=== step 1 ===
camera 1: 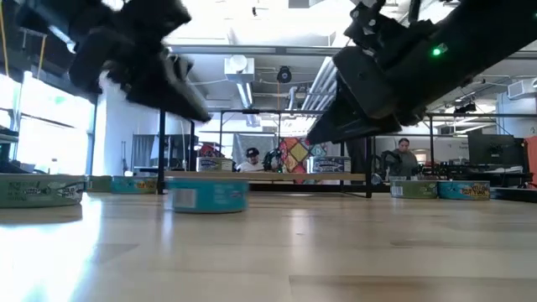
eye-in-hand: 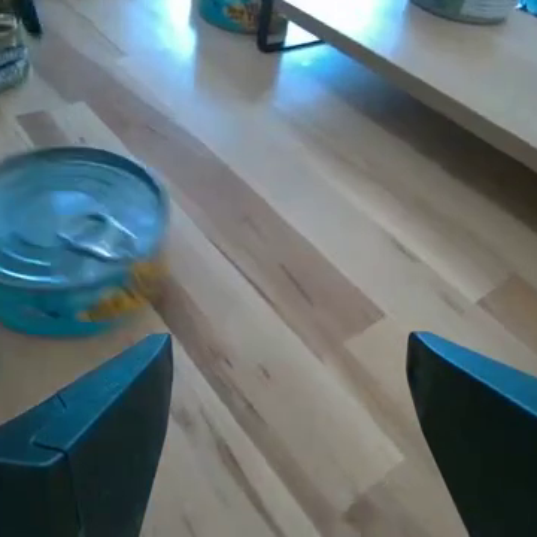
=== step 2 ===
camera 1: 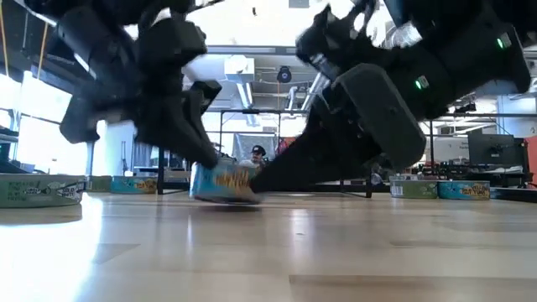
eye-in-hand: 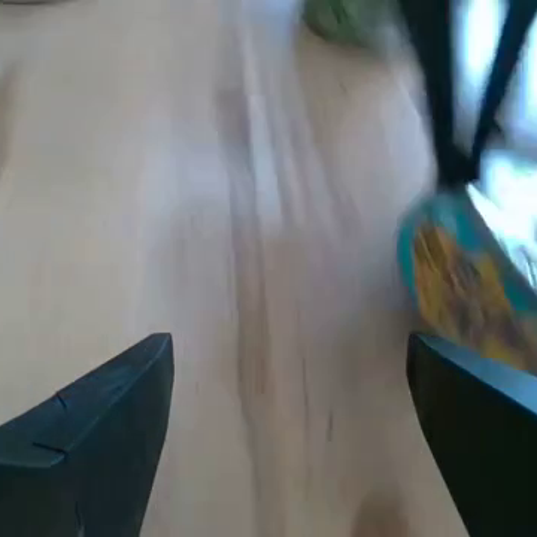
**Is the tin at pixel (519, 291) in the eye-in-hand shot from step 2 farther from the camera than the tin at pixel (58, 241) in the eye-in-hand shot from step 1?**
nope

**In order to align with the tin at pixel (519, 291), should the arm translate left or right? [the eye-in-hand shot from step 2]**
right

